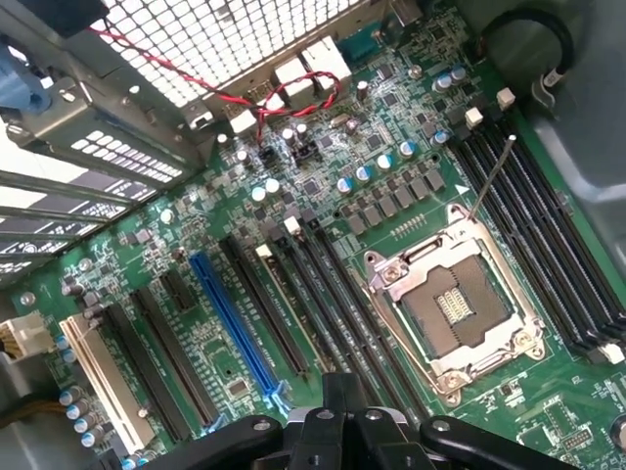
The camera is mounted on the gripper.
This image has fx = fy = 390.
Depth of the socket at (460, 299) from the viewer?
224 mm

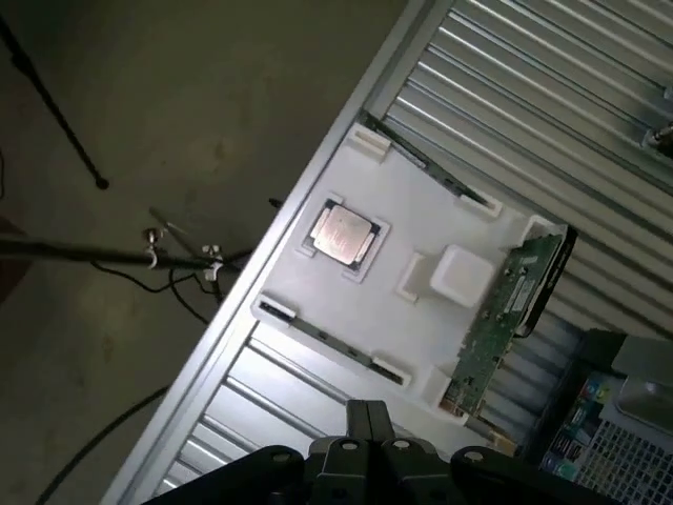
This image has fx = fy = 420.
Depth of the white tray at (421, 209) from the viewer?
371 mm

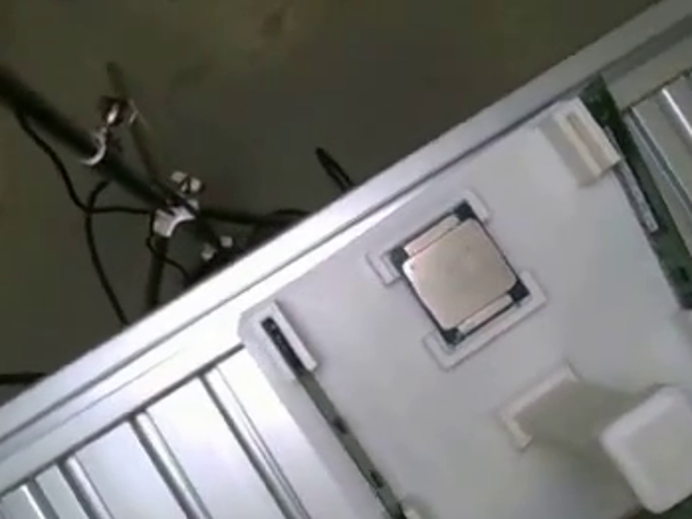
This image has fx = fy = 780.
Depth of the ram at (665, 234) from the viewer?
357 mm

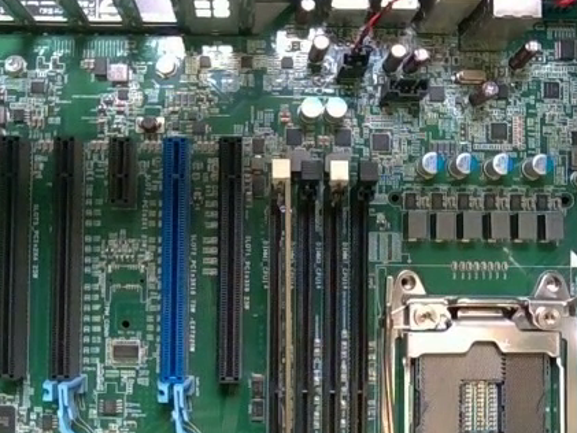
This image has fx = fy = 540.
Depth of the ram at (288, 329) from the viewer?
196 mm

